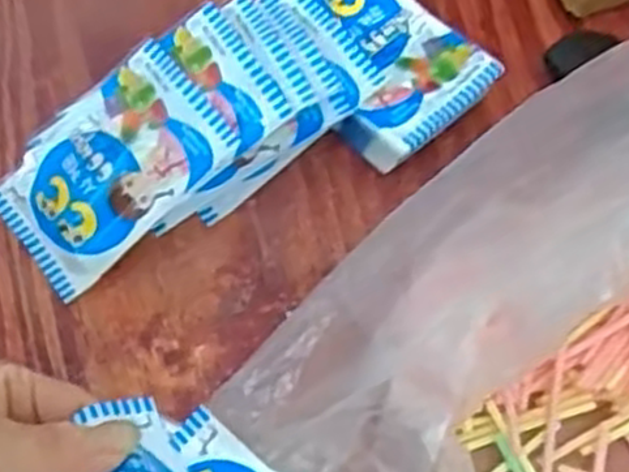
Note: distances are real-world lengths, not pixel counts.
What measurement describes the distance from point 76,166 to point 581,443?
24.8 centimetres

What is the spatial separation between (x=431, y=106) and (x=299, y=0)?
81 millimetres

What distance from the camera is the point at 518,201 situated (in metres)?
0.375

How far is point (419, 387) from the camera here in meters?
0.352

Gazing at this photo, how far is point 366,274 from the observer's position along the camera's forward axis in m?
0.372

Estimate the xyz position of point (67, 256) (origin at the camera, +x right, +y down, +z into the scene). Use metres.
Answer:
(-0.110, 0.009, 0.399)

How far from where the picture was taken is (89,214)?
0.400 meters

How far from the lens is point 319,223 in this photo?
17.20 inches

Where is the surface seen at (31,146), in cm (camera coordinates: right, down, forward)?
(-13.0, -4.2, 41.4)

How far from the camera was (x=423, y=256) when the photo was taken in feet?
1.234

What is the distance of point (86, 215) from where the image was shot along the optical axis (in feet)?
1.312

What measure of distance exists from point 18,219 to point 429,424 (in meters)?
0.201

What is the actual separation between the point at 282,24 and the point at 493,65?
10.2 centimetres

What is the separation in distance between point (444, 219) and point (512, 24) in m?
0.178

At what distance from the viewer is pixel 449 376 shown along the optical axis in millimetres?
352

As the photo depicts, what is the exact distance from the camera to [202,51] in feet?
1.341

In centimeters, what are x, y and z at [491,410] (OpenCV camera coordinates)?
(7.2, 7.3, 39.7)

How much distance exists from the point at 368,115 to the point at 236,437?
6.31 inches
